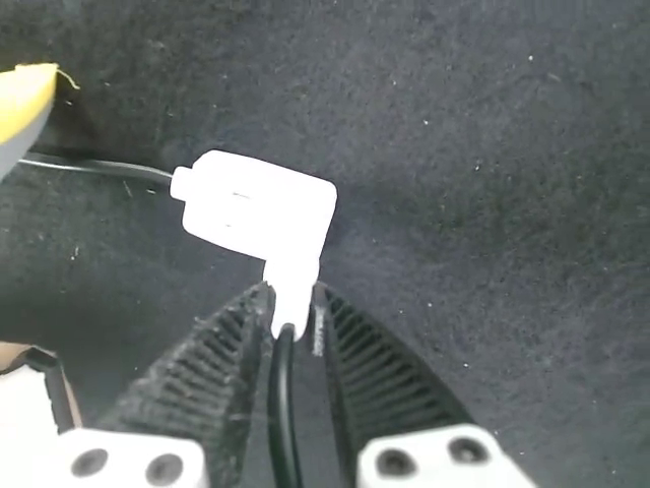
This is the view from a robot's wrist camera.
* **pixel column 589, row 323 depth (from camera) (mm):** 183
* **pixel column 293, row 330 depth (from camera) (mm):** 127
* **pixel column 389, row 347 depth (from camera) (mm):** 104
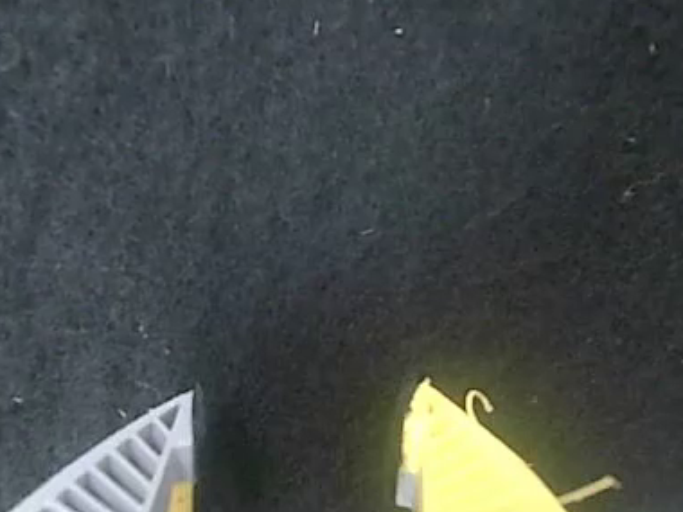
* **pixel column 619, row 238 depth (from camera) (mm):** 135
* **pixel column 513, row 412 depth (from camera) (mm):** 134
* **pixel column 58, row 180 depth (from camera) (mm):** 122
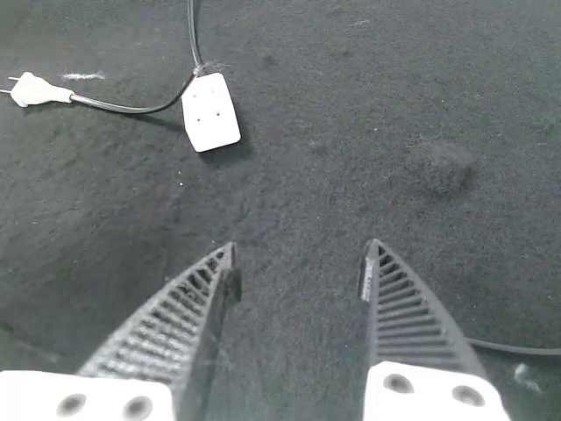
* **pixel column 494, row 167 depth (from camera) (mm):** 213
* **pixel column 276, row 257 depth (from camera) (mm):** 205
* **pixel column 358, row 374 depth (from camera) (mm):** 172
